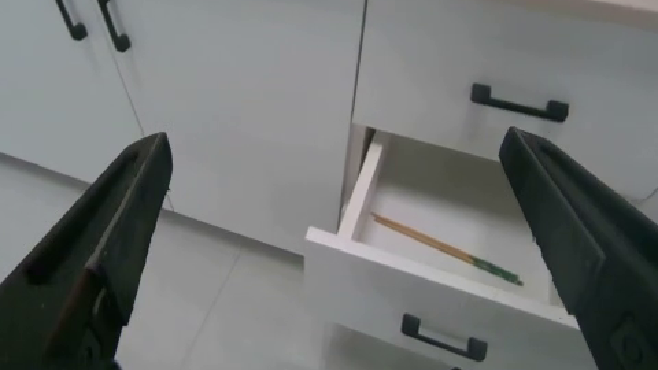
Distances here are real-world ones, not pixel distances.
### For the log: distance between point (71, 185) and point (176, 23)?
28.4 inches

### For the log: distance between point (277, 292) and point (222, 177)?
12.3 inches

### For the log: distance between point (418, 184) and point (148, 315)?
24.5 inches

### Tell me if point (222, 177) is nearer to the camera than 20 inches.
no

### Checking: how far is point (176, 23) from my camera right now?
22.0 inches

### How far is point (71, 185) from where the picture was taken?
42.8 inches

### What's the distance from my viewpoint to point (539, 34)?
17.3 inches

### Checking: how far is point (148, 315) from my camera right now?
37.0 inches

